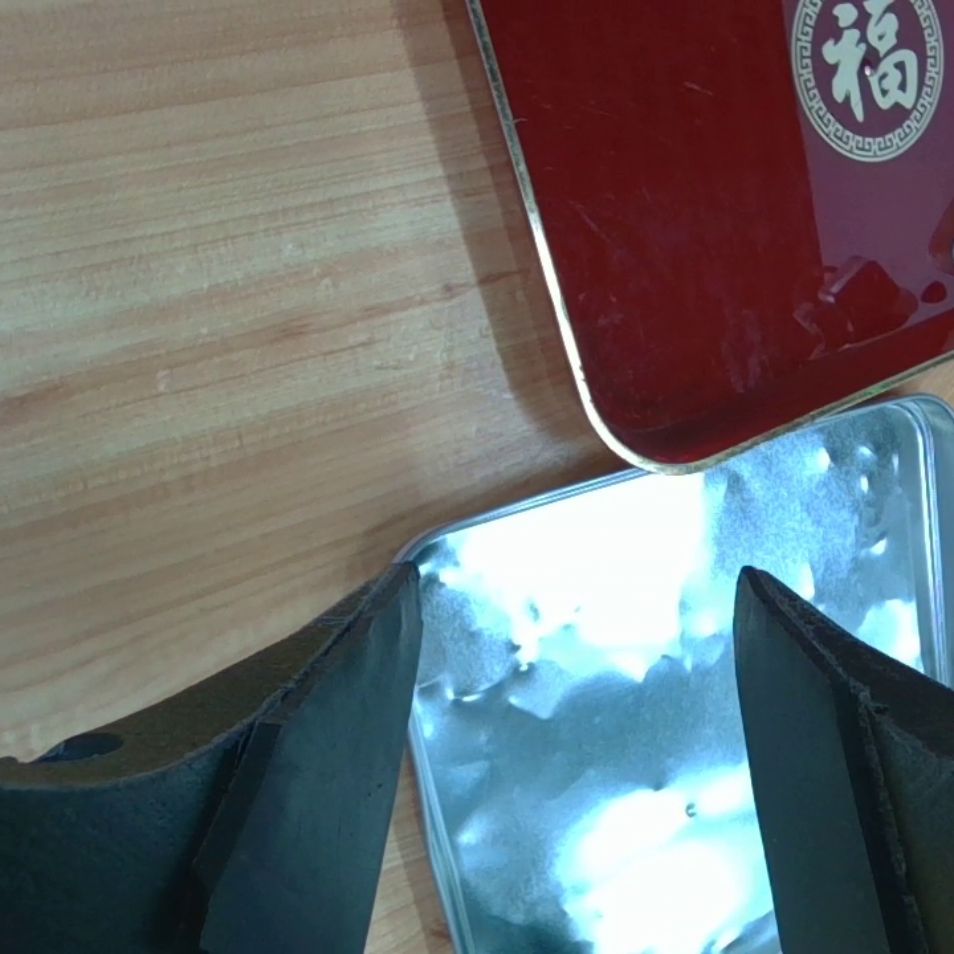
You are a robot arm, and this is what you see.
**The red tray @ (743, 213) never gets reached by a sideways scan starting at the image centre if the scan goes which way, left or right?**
Left

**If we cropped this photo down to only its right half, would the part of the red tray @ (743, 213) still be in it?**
Yes

